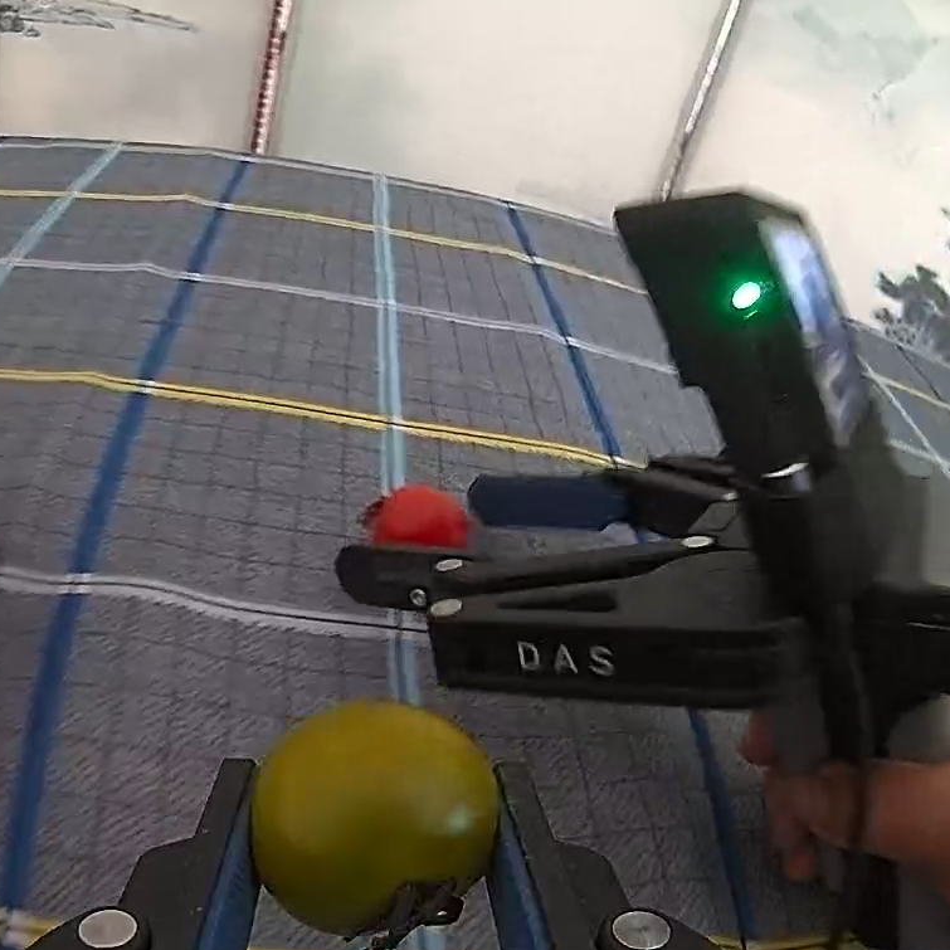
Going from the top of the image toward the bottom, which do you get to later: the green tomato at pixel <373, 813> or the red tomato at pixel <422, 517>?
the green tomato
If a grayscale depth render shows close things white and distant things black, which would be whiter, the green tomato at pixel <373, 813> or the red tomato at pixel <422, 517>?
the green tomato
